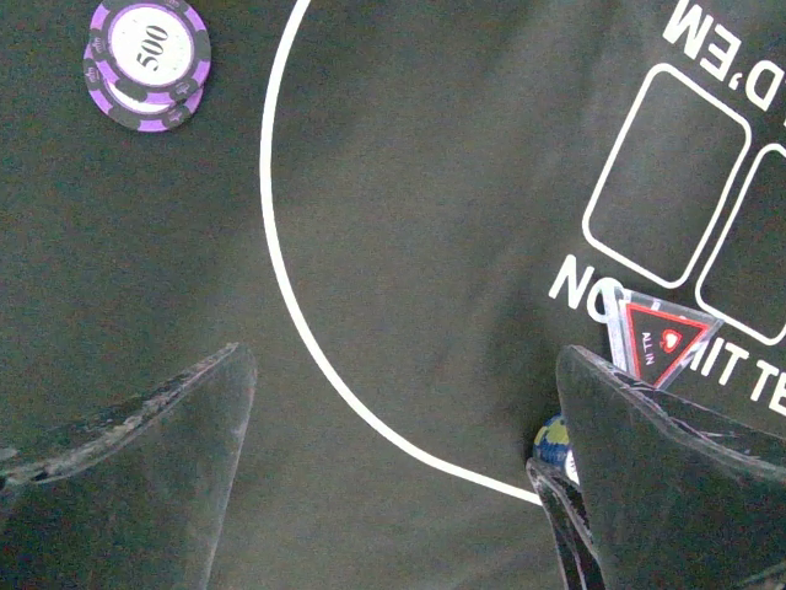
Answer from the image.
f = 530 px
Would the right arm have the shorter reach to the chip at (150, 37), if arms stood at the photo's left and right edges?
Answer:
no
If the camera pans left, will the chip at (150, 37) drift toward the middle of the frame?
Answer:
yes
